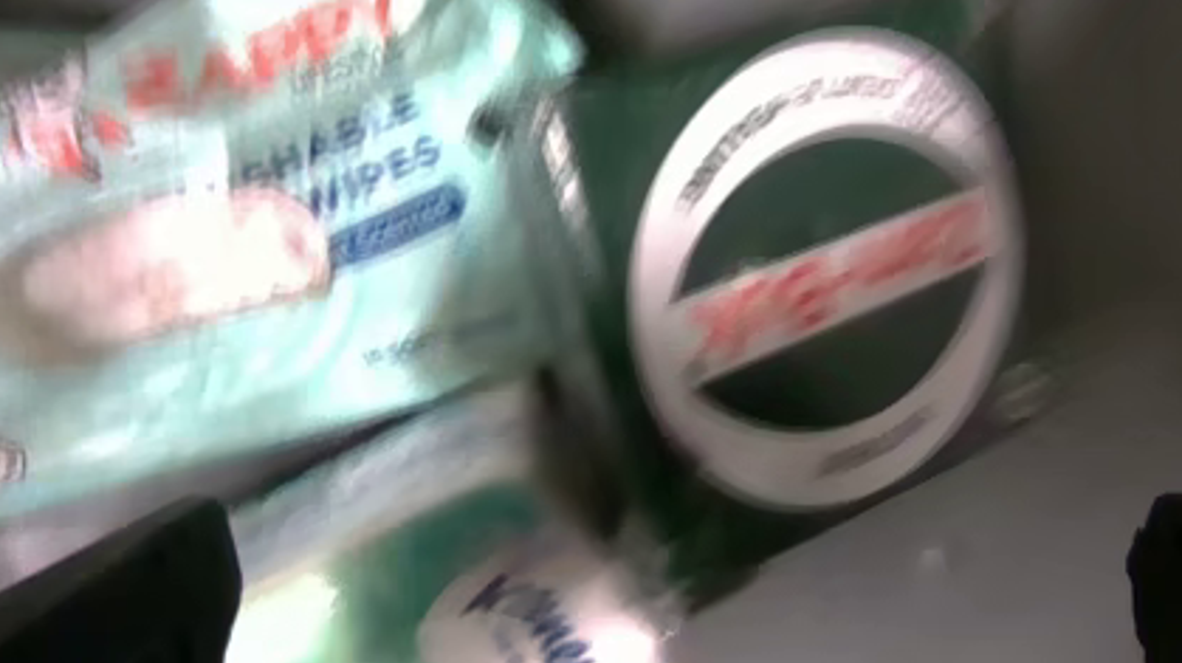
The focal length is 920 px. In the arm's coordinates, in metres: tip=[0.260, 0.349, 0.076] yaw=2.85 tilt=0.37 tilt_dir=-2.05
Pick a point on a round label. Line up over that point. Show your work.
Round label: at (853, 94)
Going straight down, the gripper lands at: (655, 486)
Gap right in the image ≈ 0.023 m
Gap up in the image ≈ 0.048 m
Image right, in the arm's axes = (cos(yaw), sin(yaw)) = (cos(2.85), sin(2.85)) = (-0.958, 0.287)
Image up, in the arm's axes = (-sin(yaw), cos(yaw)) = (-0.287, -0.958)
Move = gap right × image right + gap up × image up = 0.023 × (-0.958, 0.287) + 0.048 × (-0.287, -0.958) = (-0.036, -0.039) m
New position = tip + move = (0.260, 0.349) + (-0.036, -0.039) = (0.224, 0.310) m
Distance to move = √((-0.036)² + (-0.039)²) = 0.053 m
Lined up before moving (within 0.02 m)? 0.053 ≥ 0.02, so no
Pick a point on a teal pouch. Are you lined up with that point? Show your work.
Teal pouch: at (145, 263)
Going straight down, the gripper lands at: (655, 486)
Gap right in the image ≈ -0.063 m
Gap up in the image ≈ 0.026 m
Image right, in the arm's axes = (cos(yaw), sin(yaw)) = (cos(2.85), sin(2.85)) = (-0.958, 0.287)
Image up, in the arm's axes = (-sin(yaw), cos(yaw)) = (-0.287, -0.958)
Move = gap right × image right + gap up × image up = -0.063 × (-0.958, 0.287) + 0.026 × (-0.287, -0.958) = (0.053, -0.043) m
New position = tip + move = (0.260, 0.349) + (0.053, -0.043) = (0.313, 0.306) m
Distance to move = √(0.053² + (-0.043)²) = 0.068 m
Lined up (within 0.02 m)? 0.068 ≥ 0.02, so no
